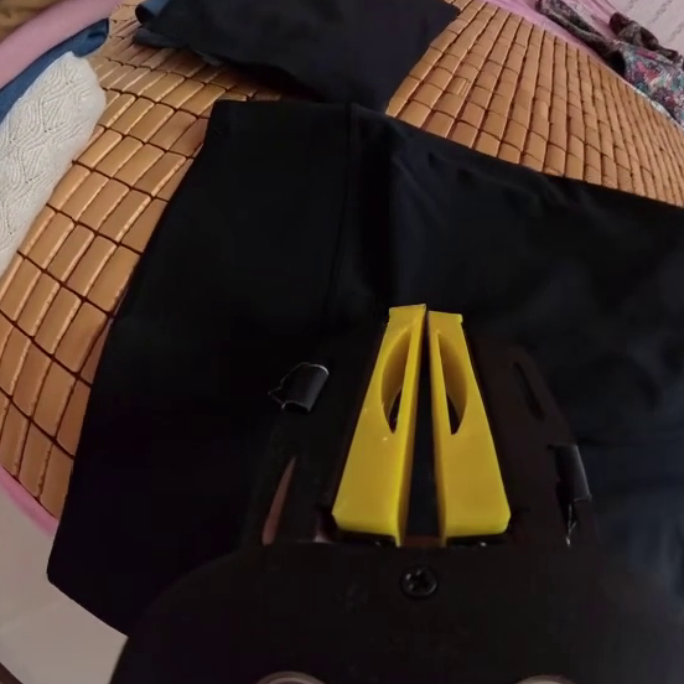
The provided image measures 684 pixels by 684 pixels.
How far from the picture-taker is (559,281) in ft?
0.77

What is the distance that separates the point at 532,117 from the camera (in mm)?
325

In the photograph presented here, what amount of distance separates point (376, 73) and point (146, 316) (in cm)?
28.3

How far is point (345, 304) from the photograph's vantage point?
225 millimetres

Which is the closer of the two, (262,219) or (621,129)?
(262,219)

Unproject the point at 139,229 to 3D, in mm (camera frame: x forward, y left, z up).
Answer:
(232, 152, 76)

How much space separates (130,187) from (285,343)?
184 mm

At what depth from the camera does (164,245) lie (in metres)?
0.23

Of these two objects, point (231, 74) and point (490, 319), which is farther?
point (231, 74)

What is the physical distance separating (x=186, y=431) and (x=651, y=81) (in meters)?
1.00

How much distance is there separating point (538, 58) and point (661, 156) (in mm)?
276

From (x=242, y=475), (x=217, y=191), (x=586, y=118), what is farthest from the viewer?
(x=586, y=118)

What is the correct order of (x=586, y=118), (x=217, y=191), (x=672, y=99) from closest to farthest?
1. (x=217, y=191)
2. (x=586, y=118)
3. (x=672, y=99)

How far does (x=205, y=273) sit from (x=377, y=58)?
25.9 cm

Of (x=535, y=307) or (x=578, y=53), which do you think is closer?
(x=535, y=307)

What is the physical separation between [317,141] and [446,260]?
5.30 inches

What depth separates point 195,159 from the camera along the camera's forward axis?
24.9 centimetres

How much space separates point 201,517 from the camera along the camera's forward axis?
0.615 feet

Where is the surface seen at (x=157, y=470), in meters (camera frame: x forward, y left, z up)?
(0.193, 0.113, -0.076)

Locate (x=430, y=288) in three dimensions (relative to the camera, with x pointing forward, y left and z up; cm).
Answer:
(22.8, -5.9, 3.6)

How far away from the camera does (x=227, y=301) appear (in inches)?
8.71

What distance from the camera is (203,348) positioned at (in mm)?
214

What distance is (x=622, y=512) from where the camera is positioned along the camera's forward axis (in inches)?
7.39
